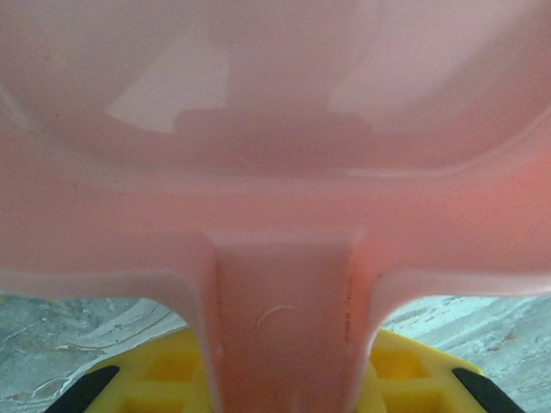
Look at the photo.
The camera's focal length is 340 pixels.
### Guess how far the spot at x=286, y=104 is from the lens.
Maybe 72 millimetres.

### The spot at x=325, y=112 is how far from the camera?
Looks like 74 millimetres.

### If I'm looking through this camera, how far away is the spot at x=256, y=101?
It's about 72 millimetres away.

### Is the spot at x=310, y=160 nearer than 30 millimetres to the camera or not? (Y/N)
N

### If I drew a straight line from the spot at x=256, y=101 to the spot at x=52, y=327, how long would it be?
Best guess: 96 millimetres.

### Answer this for the image: the spot at x=429, y=37 closer to the camera than the spot at x=52, y=327? (Y/N)
Y

### If I'm looking through this camera, how far away is the spot at x=507, y=150?
It's about 74 millimetres away.

